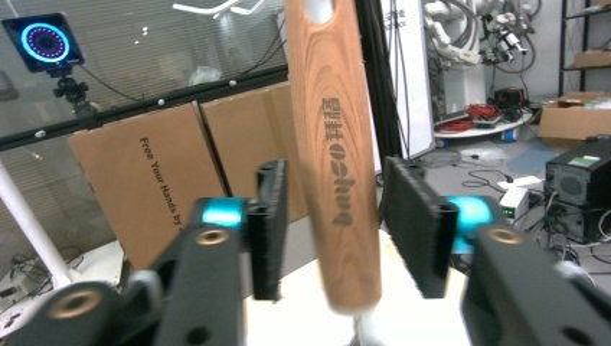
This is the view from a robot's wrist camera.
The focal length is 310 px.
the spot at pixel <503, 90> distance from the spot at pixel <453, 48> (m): 0.76
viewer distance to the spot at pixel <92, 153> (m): 1.68
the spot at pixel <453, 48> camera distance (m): 2.45
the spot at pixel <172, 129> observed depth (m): 1.81
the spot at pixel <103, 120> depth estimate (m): 1.02
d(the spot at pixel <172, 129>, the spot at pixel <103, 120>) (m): 0.80
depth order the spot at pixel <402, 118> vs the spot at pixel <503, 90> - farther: spot at pixel <503, 90>
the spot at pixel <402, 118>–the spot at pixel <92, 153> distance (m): 2.04
